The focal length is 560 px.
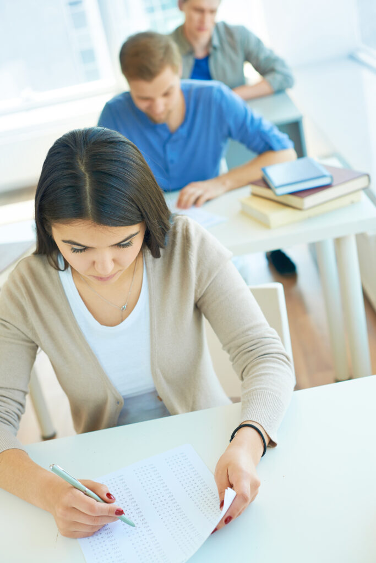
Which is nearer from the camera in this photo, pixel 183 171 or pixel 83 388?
pixel 83 388

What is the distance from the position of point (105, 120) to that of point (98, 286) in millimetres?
1173

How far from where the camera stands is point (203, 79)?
332 centimetres

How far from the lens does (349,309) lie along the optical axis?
5.78ft

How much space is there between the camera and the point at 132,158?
3.17ft

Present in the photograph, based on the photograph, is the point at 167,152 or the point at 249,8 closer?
the point at 167,152

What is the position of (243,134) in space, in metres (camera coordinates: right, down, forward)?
(0.21, -0.55, 2.10)

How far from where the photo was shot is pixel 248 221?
1.76m

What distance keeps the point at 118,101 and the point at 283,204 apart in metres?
0.83

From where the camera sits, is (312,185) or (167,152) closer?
(312,185)

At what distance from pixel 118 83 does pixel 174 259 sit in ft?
11.8

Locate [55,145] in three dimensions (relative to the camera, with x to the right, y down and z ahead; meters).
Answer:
(-0.23, -0.24, 0.97)

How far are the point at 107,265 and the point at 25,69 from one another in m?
3.66

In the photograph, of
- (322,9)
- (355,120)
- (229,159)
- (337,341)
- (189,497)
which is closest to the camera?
(189,497)

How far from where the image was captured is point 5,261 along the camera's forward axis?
1.67 metres

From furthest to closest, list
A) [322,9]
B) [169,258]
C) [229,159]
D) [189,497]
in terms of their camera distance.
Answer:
[322,9], [229,159], [169,258], [189,497]

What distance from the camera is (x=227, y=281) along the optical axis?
3.63ft

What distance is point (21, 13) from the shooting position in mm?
3973

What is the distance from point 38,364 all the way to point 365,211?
1.73 meters

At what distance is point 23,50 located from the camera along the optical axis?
407cm

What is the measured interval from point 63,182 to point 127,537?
22.1 inches

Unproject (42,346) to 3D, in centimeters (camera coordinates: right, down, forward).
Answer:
(-29, 13, 111)

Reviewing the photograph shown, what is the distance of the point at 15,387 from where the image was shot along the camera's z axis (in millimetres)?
1070
